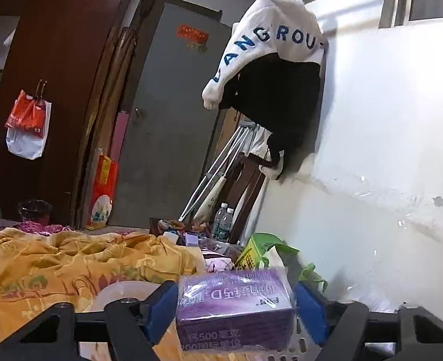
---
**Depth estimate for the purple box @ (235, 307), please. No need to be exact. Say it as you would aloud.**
Five inches

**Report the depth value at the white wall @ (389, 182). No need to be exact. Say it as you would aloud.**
Thirty-two inches

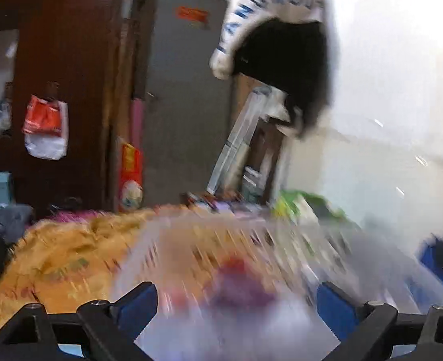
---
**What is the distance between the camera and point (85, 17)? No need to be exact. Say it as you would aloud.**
Seventy-two inches

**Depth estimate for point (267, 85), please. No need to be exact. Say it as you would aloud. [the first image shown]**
Forty-six inches

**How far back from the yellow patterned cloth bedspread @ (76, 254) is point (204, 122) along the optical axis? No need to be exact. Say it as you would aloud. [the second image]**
Sixty-seven inches

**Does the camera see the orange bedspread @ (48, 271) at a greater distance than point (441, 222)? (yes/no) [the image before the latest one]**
Yes

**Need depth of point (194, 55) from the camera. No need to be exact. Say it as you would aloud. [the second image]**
Ninety-five inches

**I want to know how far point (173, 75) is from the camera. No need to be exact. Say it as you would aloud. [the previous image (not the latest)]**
Ninety-four inches

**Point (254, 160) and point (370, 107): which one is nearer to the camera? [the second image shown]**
Point (370, 107)

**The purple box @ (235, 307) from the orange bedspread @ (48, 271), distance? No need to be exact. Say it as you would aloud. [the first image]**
Thirty-six inches

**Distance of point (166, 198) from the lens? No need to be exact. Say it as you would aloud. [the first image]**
One hundred two inches

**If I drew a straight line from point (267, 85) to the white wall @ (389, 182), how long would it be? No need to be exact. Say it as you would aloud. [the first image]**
Twenty-four inches

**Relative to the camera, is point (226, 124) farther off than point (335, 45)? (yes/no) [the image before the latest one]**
Yes

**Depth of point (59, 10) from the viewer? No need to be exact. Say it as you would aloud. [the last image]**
Sixty-eight inches

